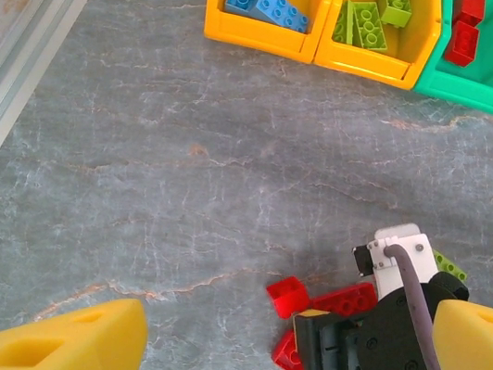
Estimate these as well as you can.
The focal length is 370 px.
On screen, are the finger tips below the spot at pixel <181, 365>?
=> No.
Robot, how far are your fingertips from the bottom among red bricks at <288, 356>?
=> It's 27.4 cm.
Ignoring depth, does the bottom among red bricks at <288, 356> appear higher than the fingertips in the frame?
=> No.
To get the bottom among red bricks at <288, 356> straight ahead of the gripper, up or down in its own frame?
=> It's down.
